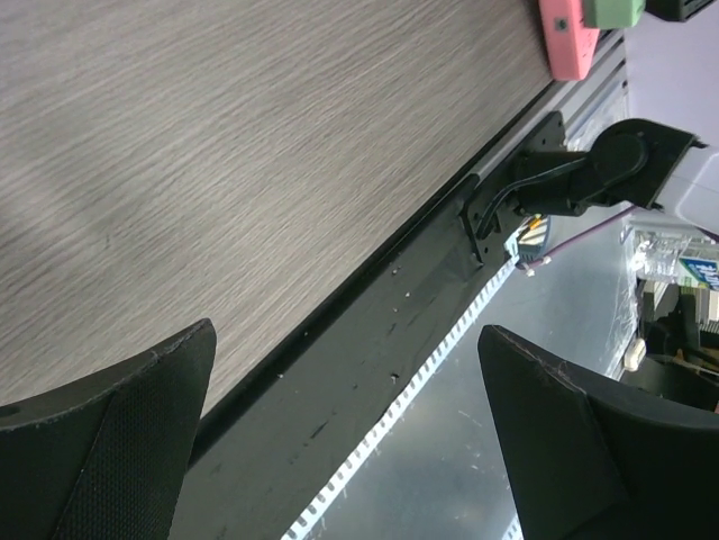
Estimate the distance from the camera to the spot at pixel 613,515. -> 7.5 cm.
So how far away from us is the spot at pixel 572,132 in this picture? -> 53.1 cm.
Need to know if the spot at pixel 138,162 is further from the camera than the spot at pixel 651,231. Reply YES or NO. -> NO.
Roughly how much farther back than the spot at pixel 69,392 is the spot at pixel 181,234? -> 15.4 cm.
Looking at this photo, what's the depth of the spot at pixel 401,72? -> 32.9 cm.
